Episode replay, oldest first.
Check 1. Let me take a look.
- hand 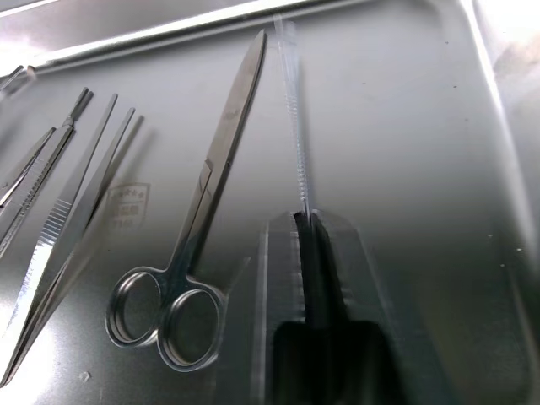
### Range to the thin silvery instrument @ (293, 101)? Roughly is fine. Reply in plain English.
Relative to the camera, the thin silvery instrument @ (293, 101) sits at a depth of 129 millimeters.

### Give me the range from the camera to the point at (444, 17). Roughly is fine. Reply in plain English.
Measured from the camera, the point at (444, 17) is 129 millimeters away.

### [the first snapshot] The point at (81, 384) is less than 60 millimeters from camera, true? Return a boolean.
false

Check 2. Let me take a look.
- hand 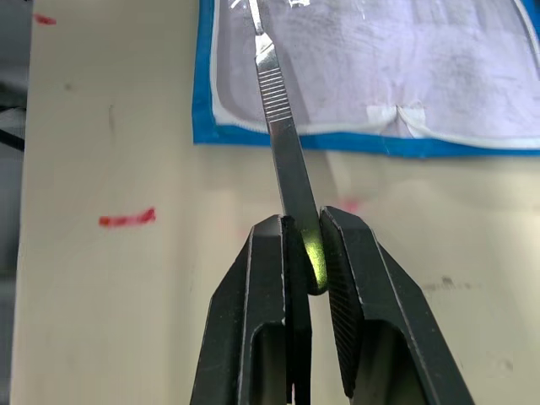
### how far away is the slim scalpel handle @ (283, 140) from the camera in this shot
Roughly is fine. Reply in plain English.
The estimated depth of the slim scalpel handle @ (283, 140) from the camera is 115 millimeters.

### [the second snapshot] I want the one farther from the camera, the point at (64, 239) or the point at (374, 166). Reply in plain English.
Ranking the point at (64, 239) and the point at (374, 166) by depth, the farther comes out as the point at (374, 166).

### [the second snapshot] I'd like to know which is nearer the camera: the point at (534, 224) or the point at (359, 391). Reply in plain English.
For the point at (534, 224) versus the point at (359, 391), closer to the camera is the point at (359, 391).

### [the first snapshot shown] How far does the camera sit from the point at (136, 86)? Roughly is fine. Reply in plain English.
From where the picture was taken, the point at (136, 86) is about 165 millimeters away.

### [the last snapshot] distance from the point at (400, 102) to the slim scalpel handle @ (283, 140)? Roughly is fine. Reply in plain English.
From the point at (400, 102) to the slim scalpel handle @ (283, 140) it is 64 millimeters.

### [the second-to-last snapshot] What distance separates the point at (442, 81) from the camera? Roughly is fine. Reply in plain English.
Measured from the camera, the point at (442, 81) is 117 millimeters away.

